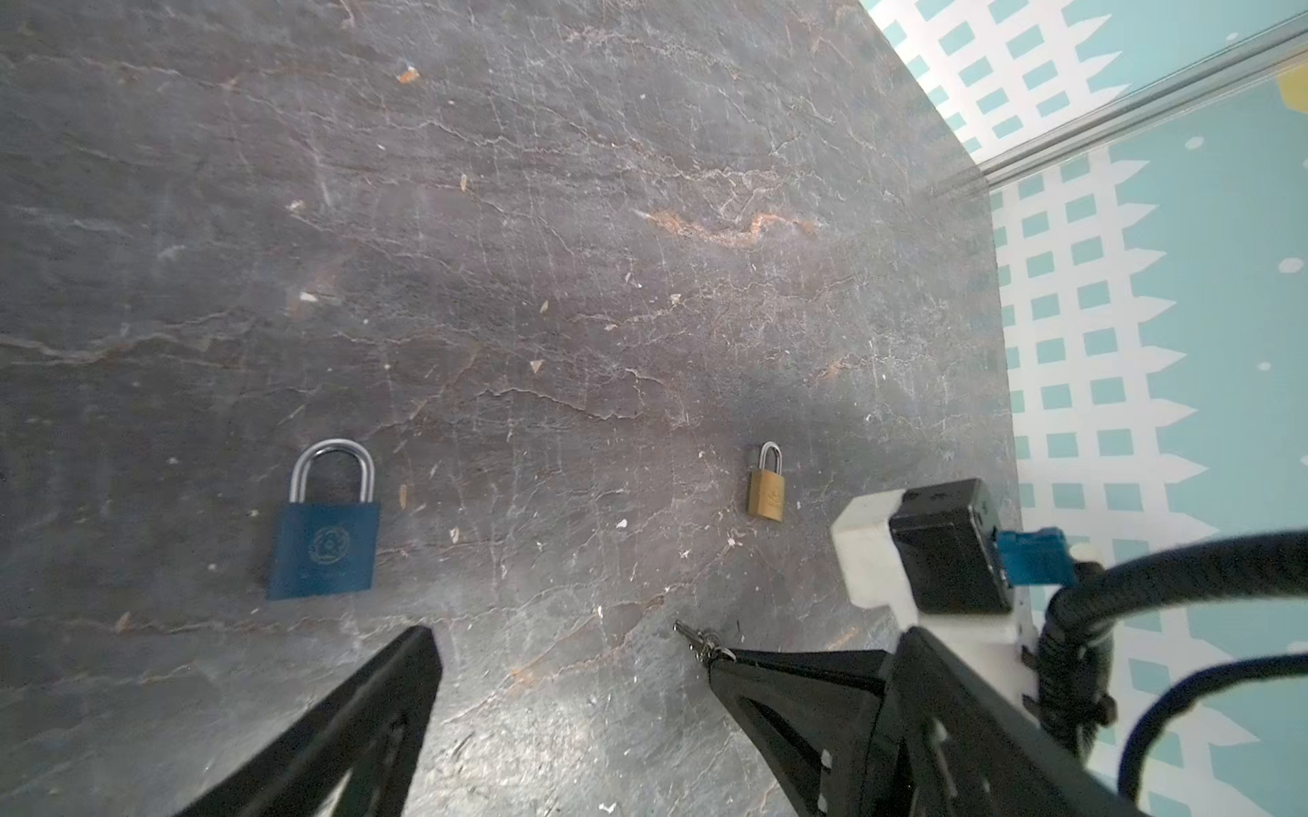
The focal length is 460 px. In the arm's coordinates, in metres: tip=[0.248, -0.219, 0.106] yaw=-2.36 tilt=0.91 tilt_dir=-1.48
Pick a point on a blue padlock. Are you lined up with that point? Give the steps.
Blue padlock: pixel (325, 542)
Going straight down, the gripper lands at: (489, 586)
Error right in the image ≈ -0.052 m
Error up in the image ≈ 0.019 m
Image right, in the arm's axes = (cos(yaw), sin(yaw)) = (cos(-2.36), sin(-2.36)) = (-0.710, -0.704)
Image up, in the arm's axes = (-sin(yaw), cos(yaw)) = (0.704, -0.710)
Move = error right · image right + error up · image up = -0.052 · (-0.710, -0.704) + 0.019 · (0.704, -0.710) = (0.050, 0.023) m
Target = tip + move = (0.248, -0.219) + (0.050, 0.023) = (0.298, -0.196) m
Length of the move = √(0.050² + 0.023²) = 0.055 m
Lined up (within 0.02 m)? 0.055 ≥ 0.02, so no
